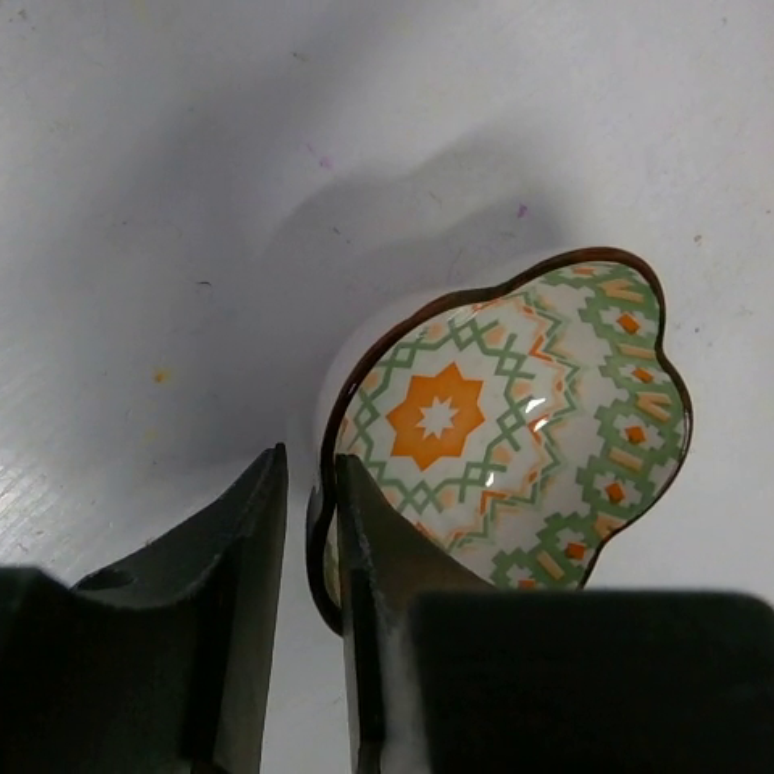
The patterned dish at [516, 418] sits 0.05 meters from the gripper's fingertips.
